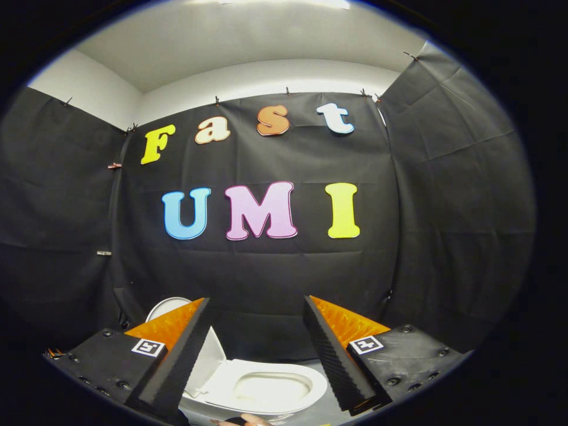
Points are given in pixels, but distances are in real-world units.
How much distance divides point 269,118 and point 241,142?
0.259m

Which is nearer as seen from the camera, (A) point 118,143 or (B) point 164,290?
(B) point 164,290

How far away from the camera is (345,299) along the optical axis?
2.700ft

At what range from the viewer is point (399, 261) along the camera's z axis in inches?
32.82

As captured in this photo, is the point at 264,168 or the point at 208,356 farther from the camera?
the point at 264,168

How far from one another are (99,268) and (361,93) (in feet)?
7.478

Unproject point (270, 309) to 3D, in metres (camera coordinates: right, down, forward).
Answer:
(-0.051, 0.531, 0.829)

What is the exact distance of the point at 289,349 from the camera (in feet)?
2.586

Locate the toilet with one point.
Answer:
(259, 393)

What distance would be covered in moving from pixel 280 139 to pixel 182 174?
61.6 cm

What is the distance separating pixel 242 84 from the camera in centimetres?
121.4

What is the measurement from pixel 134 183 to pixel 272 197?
993mm

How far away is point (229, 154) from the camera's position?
1.019 meters

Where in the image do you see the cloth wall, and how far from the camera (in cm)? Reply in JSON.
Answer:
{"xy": [259, 266], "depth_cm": 86.8}

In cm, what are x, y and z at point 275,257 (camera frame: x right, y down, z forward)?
(-3.7, 23.3, 87.3)

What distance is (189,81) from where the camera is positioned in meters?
1.334

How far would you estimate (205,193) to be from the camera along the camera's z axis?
971mm

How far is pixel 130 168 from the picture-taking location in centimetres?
108.2

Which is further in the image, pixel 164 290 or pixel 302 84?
pixel 302 84
